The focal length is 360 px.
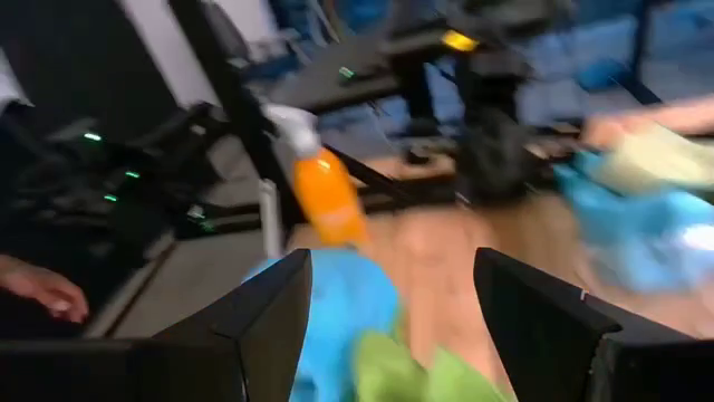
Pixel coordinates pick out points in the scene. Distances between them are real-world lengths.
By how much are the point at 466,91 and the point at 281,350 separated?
37.1cm

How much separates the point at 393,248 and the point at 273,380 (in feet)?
1.658

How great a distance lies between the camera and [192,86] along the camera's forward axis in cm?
278.4

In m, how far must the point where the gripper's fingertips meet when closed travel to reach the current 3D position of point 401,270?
0.433

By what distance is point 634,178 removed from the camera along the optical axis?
383 millimetres

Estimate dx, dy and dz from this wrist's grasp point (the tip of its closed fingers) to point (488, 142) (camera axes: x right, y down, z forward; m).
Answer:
(0.108, -0.074, 0.238)

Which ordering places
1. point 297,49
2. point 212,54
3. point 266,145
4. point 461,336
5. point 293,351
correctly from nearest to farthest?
point 293,351, point 461,336, point 212,54, point 266,145, point 297,49

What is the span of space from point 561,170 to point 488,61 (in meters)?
0.258

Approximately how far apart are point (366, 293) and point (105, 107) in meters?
2.204

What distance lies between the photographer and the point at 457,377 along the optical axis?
0.329m

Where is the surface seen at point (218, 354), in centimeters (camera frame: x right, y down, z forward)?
(-2.1, 2.2, 5.1)

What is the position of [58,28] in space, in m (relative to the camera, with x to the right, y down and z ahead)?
(-1.523, -0.856, 1.787)

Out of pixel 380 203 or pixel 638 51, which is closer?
pixel 380 203

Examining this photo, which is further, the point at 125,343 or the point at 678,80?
the point at 678,80

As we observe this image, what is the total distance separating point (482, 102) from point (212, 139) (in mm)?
659

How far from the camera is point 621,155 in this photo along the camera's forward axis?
0.405 meters

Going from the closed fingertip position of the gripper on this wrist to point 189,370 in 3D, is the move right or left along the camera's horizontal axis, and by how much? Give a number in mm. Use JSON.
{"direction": "left", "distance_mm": 32}

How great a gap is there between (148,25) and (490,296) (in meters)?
2.978

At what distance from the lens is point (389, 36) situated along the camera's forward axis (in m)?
0.950

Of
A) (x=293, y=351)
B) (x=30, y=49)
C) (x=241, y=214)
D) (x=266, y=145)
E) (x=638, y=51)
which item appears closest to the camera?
(x=293, y=351)

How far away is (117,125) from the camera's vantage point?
2.053 metres

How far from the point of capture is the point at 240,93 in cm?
53.3

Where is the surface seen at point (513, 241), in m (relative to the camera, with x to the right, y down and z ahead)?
(0.212, 0.058, 0.513)

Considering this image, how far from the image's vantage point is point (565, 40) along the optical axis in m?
3.038

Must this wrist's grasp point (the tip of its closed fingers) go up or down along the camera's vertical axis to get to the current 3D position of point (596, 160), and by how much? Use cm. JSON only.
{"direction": "up", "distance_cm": 6.7}

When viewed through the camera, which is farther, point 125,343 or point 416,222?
point 416,222

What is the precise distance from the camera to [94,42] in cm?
193.5
